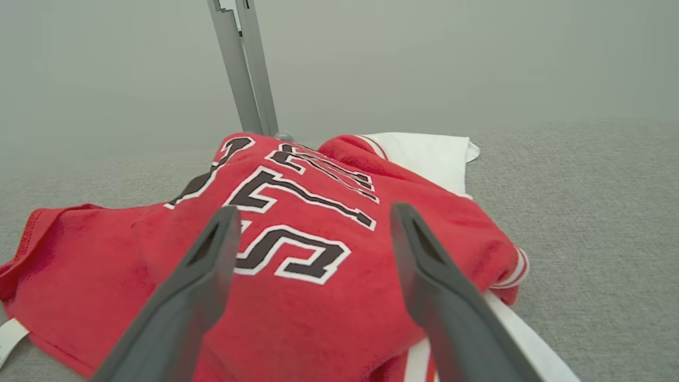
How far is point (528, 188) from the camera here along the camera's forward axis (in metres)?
0.298

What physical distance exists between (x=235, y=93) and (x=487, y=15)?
450 millimetres

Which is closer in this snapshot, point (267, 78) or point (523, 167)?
point (523, 167)

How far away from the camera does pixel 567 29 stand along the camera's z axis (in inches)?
24.16

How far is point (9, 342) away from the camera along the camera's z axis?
20.3 cm

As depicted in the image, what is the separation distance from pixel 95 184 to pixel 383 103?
0.491 m

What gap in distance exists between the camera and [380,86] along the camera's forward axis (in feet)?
2.207

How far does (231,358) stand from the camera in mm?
145

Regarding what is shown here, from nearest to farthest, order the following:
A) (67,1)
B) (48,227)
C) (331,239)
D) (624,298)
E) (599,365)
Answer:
(331,239) < (599,365) < (624,298) < (48,227) < (67,1)

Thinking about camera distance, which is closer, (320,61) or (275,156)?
(275,156)

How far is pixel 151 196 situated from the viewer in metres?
0.329

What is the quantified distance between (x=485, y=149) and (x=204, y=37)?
20.68 inches

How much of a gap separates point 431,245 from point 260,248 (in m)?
0.080

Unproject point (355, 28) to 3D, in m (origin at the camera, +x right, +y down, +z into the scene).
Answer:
(0.027, -0.268, 0.617)

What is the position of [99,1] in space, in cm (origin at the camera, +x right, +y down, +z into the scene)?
(-41.8, -33.3, 60.5)

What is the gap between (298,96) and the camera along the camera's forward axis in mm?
689

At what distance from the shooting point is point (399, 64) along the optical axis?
64.9 cm

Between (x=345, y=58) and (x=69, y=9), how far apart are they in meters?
0.503

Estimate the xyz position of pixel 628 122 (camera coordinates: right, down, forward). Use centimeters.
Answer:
(28.7, -6.9, 39.5)

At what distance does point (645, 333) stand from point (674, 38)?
64.7cm

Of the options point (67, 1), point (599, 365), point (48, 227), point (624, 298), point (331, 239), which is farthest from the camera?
point (67, 1)

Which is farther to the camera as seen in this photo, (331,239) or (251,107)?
(251,107)

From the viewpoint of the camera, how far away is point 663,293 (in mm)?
212
